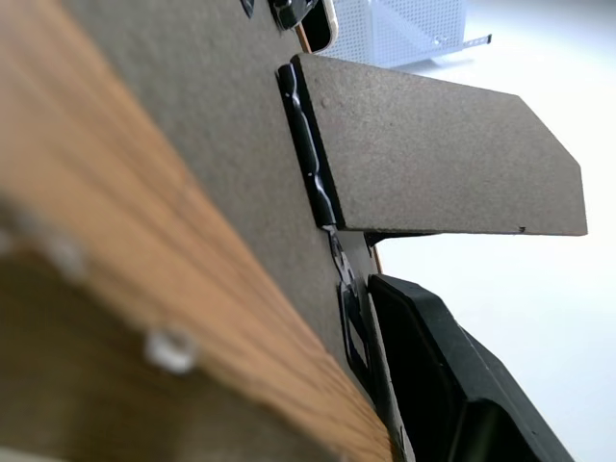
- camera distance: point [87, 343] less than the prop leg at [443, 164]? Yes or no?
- yes
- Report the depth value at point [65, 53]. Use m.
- About 0.029 m.
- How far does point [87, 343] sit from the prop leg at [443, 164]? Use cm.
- Roughly 8.8 cm.
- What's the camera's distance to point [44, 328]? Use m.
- Estimated at 0.027 m.
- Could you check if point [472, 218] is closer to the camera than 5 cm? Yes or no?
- no
